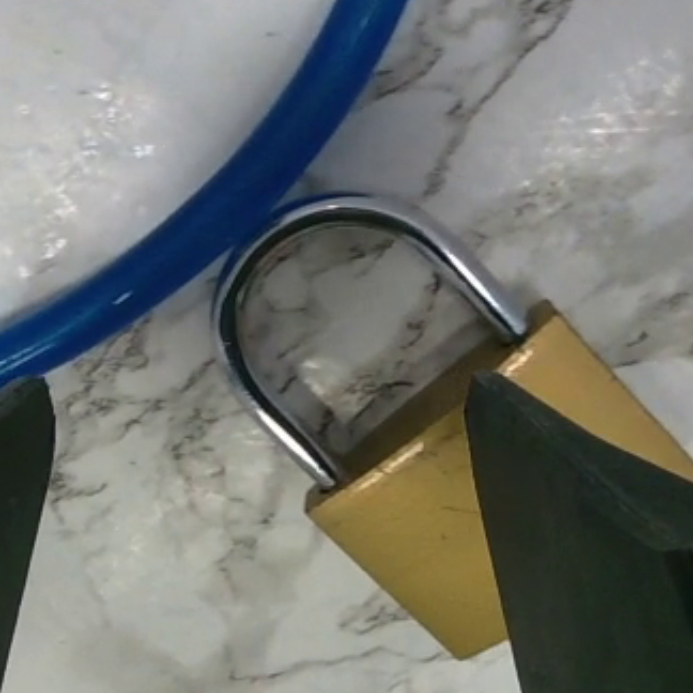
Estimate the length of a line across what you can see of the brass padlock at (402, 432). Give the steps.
True size ≈ 6.3 cm
Endpoints: (311, 515), (544, 304)
Size in the image = sqrt((544 - 311)^2 + (515 - 304)^2) = 314 px
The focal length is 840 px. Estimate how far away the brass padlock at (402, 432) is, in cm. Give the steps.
Distance from the camera = focal length * true size / size in the image = 840 * 6.3 / 314 = 16.9 cm
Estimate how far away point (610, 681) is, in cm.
8.4
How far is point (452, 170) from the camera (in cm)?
16.4
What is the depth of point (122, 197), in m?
0.171
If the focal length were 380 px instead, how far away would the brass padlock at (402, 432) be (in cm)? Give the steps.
Distance from the camera = focal length * true size / size in the image = 380 * 6.3 / 314 = 7.6 cm
